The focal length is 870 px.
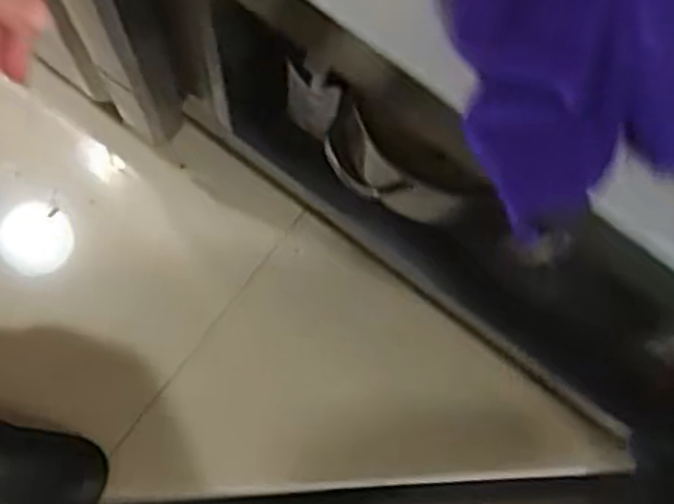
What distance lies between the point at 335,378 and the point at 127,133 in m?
0.442

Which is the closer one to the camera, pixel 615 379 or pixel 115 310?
pixel 615 379

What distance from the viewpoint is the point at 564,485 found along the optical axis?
98.9 cm

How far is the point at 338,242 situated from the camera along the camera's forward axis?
3.940ft

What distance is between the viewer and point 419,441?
117.2cm

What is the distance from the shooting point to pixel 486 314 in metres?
1.030

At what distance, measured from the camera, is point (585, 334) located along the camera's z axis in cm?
100.9

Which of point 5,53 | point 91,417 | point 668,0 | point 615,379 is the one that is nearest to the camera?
point 668,0

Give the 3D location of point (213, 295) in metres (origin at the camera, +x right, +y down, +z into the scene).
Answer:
(-0.170, 0.058, 1.186)

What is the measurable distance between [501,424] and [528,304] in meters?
0.242

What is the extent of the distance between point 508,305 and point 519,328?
2.9 cm

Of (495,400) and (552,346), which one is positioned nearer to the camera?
(552,346)

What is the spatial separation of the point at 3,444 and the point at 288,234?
1.500 feet

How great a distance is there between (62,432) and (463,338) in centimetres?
54.7

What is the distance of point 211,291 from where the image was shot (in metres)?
1.186

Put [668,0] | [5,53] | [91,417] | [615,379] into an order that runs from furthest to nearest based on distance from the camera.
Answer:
1. [91,417]
2. [615,379]
3. [5,53]
4. [668,0]

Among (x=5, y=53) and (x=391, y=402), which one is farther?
(x=391, y=402)

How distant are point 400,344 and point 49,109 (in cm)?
57.8

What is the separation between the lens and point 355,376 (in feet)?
3.895

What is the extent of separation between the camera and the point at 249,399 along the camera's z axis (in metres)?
1.166

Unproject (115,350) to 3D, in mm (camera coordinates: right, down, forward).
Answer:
(-297, 131, 1151)

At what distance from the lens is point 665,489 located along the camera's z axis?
98.5 cm

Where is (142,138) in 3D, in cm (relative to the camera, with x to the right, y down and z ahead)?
(-27.1, -15.9, 118.8)
